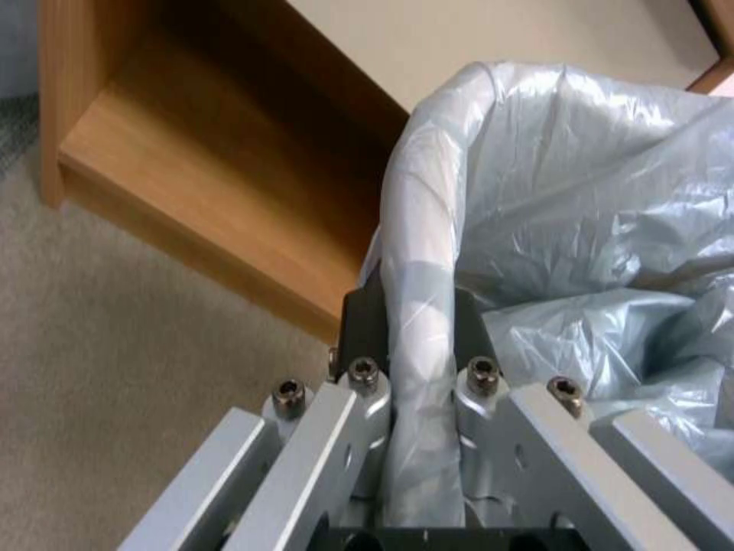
**Of the spot at [265, 357] and the spot at [89, 180], which is a longer way from the camera?**
The spot at [265, 357]

**the spot at [112, 231] vs the spot at [592, 34], which is further away**
The spot at [112, 231]

**Estimate the camera's range to the spot at [188, 207]. I need it in centimetres.**
37.2 cm

